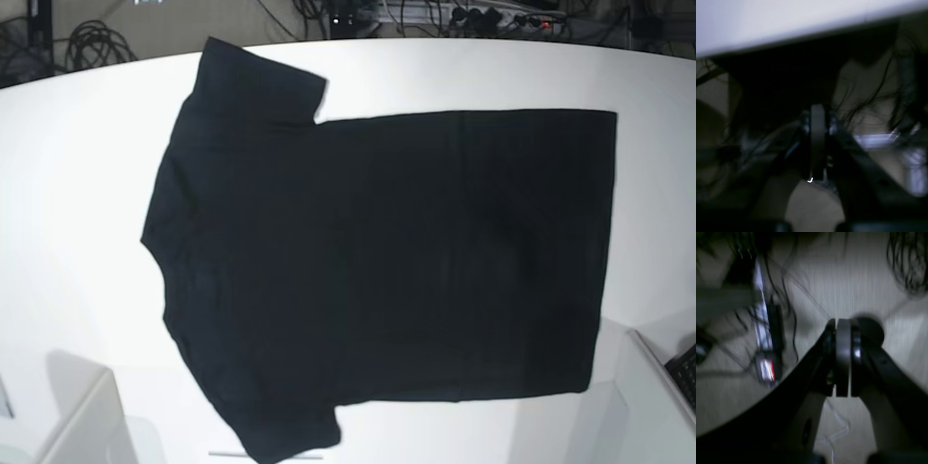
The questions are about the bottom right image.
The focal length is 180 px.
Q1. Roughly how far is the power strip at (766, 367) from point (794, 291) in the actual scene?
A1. 0.360 m

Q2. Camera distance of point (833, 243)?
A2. 0.745 m

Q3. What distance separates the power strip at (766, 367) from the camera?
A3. 0.844 m

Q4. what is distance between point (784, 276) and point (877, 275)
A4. 0.414 m

